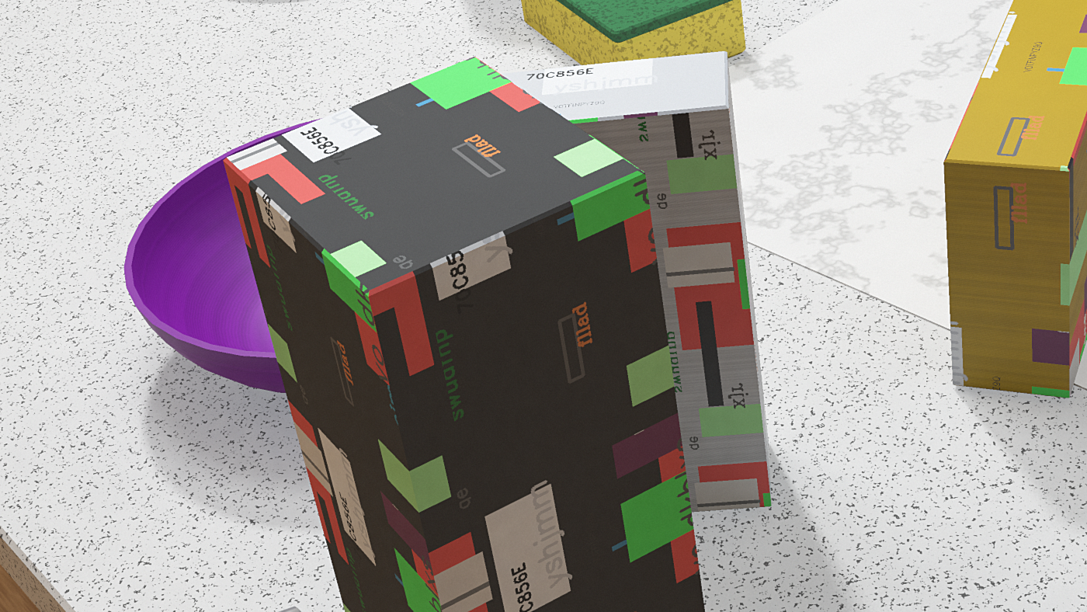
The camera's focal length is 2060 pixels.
Q1. The spot at (613, 126) — depth?
A: 24.2 inches
B: 10.2 inches
C: 15.7 inches
D: 6.6 inches
A1. A

Q2. The spot at (178, 373) — depth?
A: 72.0 inches
B: 48.0 inches
C: 32.0 inches
D: 108.0 inches
A2. C

Q3. The spot at (234, 327) — depth?
A: 32.3 inches
B: 21.6 inches
A3. A

Q4. The spot at (85, 422) — depth?
A: 10.4 inches
B: 18.0 inches
C: 31.3 inches
A4. C

Q5. The spot at (148, 57) — depth?
A: 41.4 inches
B: 8.8 inches
C: 19.0 inches
A5. A

